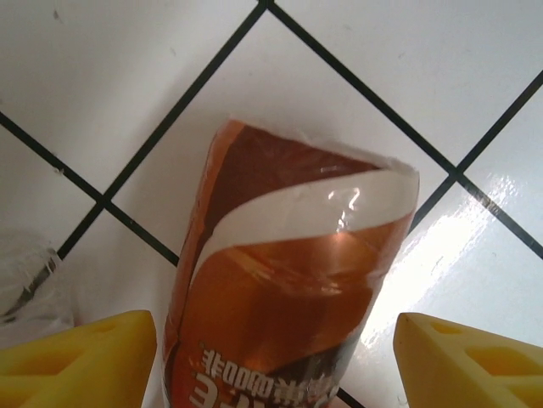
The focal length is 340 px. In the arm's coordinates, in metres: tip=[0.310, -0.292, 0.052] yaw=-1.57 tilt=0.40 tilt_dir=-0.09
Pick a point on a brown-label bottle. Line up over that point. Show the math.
Brown-label bottle: pixel (299, 224)
Spot straight below the gripper: (274, 328)
Offset right in the image ≈ 0.004 m
Offset up in the image ≈ 0.031 m
Image right, in the arm's axes = (cos(yaw), sin(yaw)) = (cos(-1.57), sin(-1.57)) = (0.001, -1.000)
Image up, in the arm's axes = (-sin(yaw), cos(yaw)) = (1.000, 0.001)
Move = offset right × image right + offset up × image up = 0.004 × (0.001, -1.000) + 0.031 × (1.000, 0.001) = (0.031, -0.004) m
New position = tip + move = (0.310, -0.292) + (0.031, -0.004) = (0.341, -0.296) m
Length of the move = √(0.031² + (-0.004)²) = 0.031 m
Lined up to begin with (within 0.02 m)? 0.031 ≥ 0.02, so no
